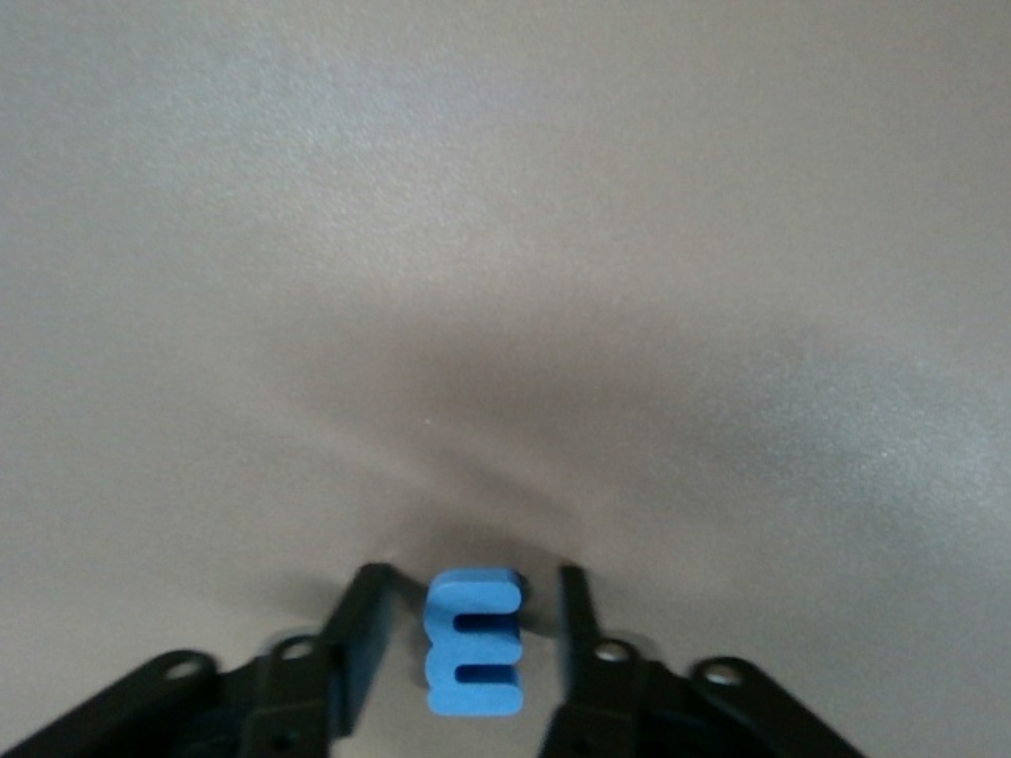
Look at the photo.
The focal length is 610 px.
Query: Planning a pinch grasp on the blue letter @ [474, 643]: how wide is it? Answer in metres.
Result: around 0.023 metres
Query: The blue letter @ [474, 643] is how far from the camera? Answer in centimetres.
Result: around 15.0 centimetres
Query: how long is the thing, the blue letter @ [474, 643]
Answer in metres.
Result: around 0.038 metres
